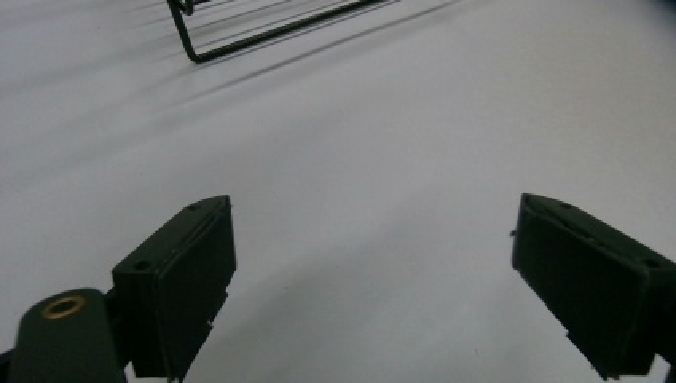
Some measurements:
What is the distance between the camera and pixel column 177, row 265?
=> approx. 6.6 centimetres
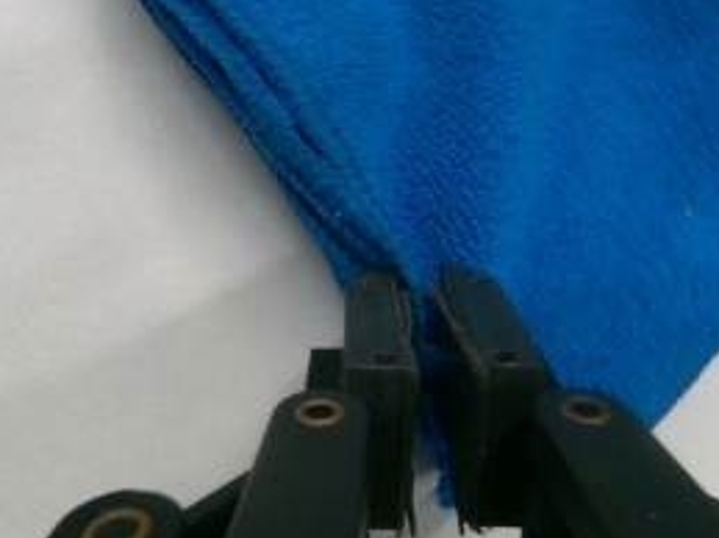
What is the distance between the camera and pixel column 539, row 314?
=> approx. 10.6 centimetres
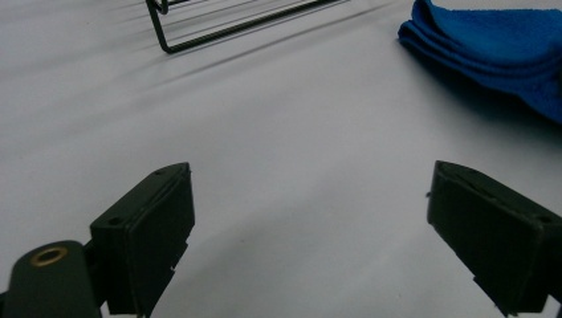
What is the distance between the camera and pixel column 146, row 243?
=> approx. 6.6 centimetres
